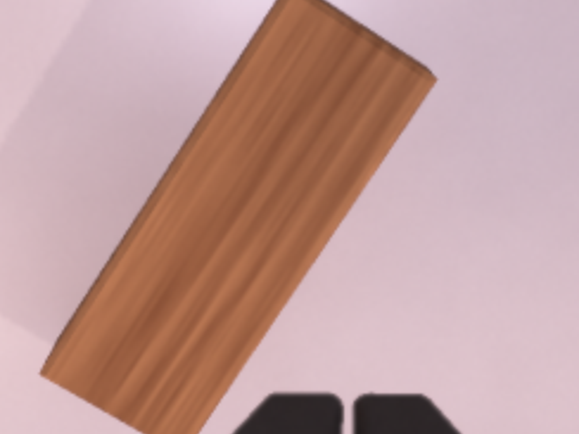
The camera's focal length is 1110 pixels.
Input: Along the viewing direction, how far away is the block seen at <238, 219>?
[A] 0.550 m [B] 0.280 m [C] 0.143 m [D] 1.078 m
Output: C
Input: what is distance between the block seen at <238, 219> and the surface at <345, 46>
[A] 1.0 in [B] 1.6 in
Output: A
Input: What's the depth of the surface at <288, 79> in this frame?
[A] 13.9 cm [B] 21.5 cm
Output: A
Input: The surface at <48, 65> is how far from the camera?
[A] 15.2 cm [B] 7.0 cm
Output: A
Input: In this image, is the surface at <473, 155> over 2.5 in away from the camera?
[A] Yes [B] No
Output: A
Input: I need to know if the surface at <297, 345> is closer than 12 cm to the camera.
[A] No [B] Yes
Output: A
